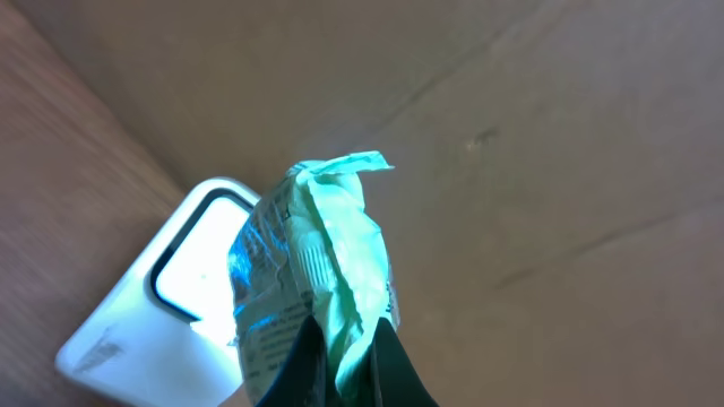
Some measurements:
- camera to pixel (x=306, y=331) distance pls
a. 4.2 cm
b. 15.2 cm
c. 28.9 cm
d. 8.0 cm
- d
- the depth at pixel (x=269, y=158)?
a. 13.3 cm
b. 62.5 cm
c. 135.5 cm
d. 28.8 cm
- d
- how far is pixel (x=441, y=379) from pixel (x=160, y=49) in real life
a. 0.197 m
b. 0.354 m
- b
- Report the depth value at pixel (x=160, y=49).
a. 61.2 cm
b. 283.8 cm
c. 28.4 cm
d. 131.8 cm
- c
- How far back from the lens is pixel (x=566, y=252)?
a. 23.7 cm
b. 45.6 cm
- a
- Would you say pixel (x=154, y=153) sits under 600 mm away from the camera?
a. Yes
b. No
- a
